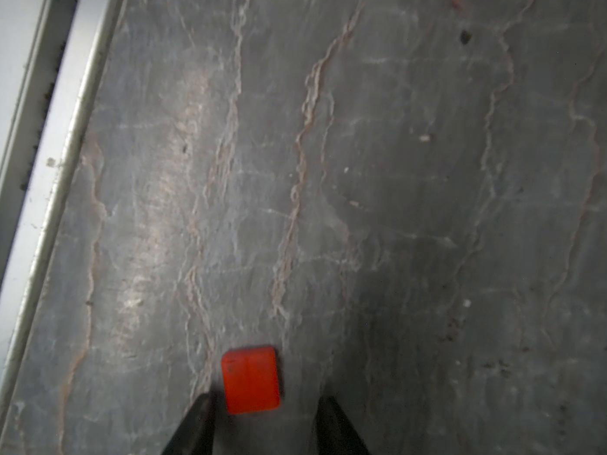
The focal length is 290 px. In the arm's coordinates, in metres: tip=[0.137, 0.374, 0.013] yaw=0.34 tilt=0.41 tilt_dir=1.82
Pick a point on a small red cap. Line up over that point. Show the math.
Small red cap: pixel (250, 380)
Going straight down, the gripper lands at: (273, 409)
Gap right in the image ≈ -0.007 m
Gap up in the image ≈ 0.010 m
Image right, in the arm's axes = (cos(yaw), sin(yaw)) = (cos(0.34), sin(0.34)) = (0.943, 0.333)
Image up, in the arm's axes = (-sin(yaw), cos(yaw)) = (-0.333, 0.943)
Move = gap right * image right + gap up * image up = -0.007 * (0.943, 0.333) + 0.010 * (-0.333, 0.943) = (-0.010, 0.007) m
Target = tip + move = (0.137, 0.374) + (-0.010, 0.007) = (0.127, 0.381) m
Distance to move = sqrt((-0.010)^2 + 0.007^2) = 0.012 m
Lined up to begin with (within 0.02 m)? 0.012 < 0.02, so yes
